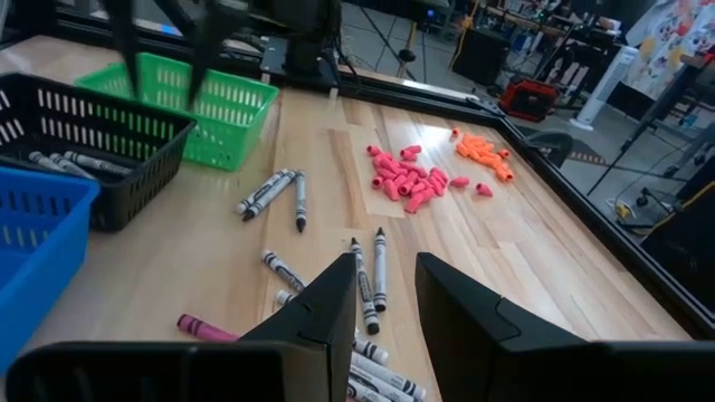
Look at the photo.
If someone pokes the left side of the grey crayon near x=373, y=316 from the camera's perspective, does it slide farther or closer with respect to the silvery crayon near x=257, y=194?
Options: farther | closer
farther

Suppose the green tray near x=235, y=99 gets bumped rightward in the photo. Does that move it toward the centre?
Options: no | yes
yes

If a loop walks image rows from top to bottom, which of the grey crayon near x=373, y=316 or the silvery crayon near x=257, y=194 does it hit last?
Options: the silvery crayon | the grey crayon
the grey crayon

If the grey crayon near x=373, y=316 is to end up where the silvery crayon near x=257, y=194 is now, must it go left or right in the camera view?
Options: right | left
left

